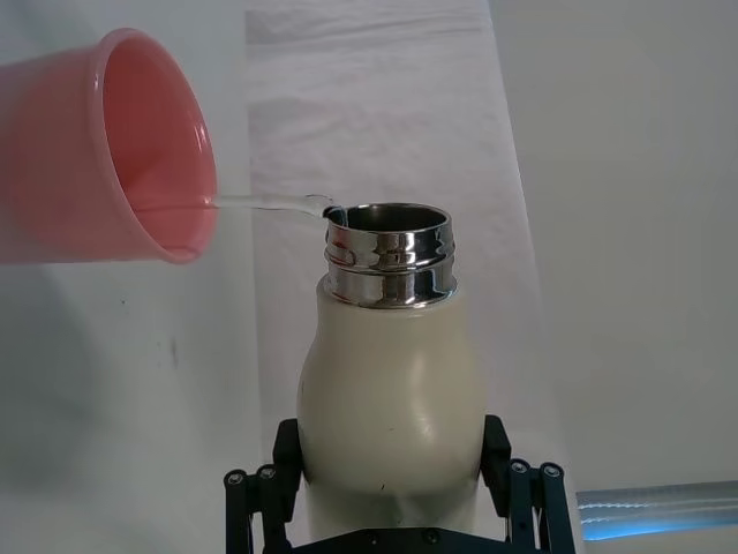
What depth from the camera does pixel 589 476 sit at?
2.239 ft

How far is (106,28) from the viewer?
25.3 centimetres

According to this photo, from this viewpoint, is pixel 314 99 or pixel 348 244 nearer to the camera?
pixel 348 244

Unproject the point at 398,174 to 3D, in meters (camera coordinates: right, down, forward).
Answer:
(0.030, -0.131, 0.545)

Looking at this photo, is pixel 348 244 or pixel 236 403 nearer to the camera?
pixel 348 244

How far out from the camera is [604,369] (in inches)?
28.60

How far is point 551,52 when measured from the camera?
0.86 m

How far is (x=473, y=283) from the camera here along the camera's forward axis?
51.0 cm

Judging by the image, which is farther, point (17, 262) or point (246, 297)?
point (246, 297)

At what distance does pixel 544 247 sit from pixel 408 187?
36.3cm

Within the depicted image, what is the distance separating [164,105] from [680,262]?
83.5 cm

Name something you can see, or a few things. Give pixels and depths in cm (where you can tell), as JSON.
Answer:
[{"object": "thermos", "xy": [388, 417], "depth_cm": 14.1}, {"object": "cup lid", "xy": [110, 151]}, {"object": "water", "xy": [265, 206]}]

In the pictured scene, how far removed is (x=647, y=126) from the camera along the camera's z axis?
0.80 metres

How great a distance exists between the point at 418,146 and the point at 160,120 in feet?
1.41

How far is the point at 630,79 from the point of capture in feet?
2.68

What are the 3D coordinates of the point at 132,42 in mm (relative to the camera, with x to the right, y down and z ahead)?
(-65, -65, 121)

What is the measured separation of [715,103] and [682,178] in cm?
15.1

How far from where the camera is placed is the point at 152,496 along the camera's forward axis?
24.6cm
